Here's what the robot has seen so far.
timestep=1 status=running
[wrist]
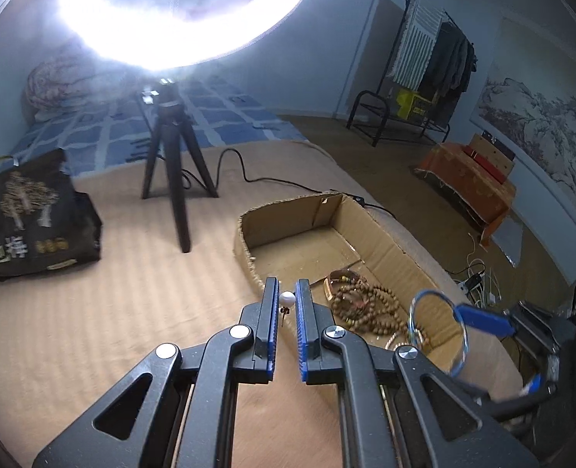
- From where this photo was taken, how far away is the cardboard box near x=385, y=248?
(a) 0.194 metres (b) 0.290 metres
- (b)
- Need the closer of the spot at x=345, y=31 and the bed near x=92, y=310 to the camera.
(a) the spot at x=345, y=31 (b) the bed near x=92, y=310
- (b)
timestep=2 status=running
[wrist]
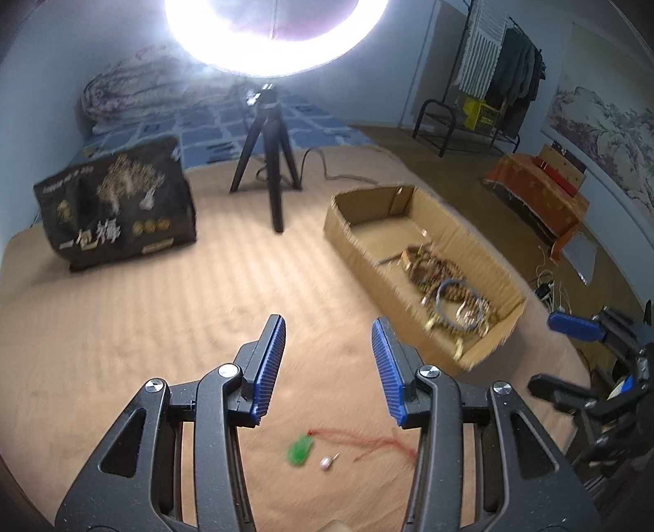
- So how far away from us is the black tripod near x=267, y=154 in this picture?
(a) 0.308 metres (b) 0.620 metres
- (a)
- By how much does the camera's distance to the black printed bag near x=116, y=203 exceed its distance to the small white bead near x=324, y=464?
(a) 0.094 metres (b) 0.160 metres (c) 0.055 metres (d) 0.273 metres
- (c)
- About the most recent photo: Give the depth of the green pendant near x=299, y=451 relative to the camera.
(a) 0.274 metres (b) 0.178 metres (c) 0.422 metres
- (b)
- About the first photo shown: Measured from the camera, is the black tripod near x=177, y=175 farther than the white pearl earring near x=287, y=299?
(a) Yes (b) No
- (a)
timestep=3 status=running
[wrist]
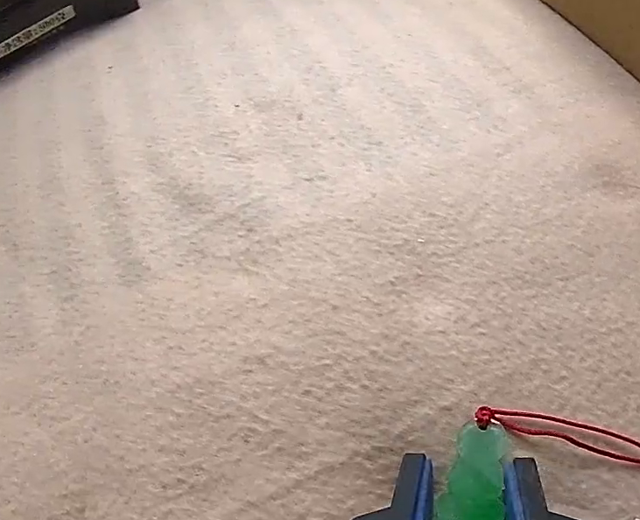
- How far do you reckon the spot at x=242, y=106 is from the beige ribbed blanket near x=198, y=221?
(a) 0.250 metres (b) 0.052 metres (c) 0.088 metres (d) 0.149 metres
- (b)
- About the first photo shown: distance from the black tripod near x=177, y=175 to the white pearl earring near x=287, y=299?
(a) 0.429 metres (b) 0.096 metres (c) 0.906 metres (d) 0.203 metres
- (d)
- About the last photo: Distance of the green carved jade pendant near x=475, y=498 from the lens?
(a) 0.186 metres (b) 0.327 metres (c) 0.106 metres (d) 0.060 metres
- (c)
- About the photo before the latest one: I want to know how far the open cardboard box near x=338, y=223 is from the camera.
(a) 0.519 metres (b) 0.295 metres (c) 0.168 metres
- (b)
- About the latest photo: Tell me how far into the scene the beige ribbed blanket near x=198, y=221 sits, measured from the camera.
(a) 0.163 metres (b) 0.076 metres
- (a)
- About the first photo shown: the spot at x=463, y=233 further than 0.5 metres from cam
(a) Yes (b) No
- (a)
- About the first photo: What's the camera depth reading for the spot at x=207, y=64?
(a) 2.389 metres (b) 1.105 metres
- (b)
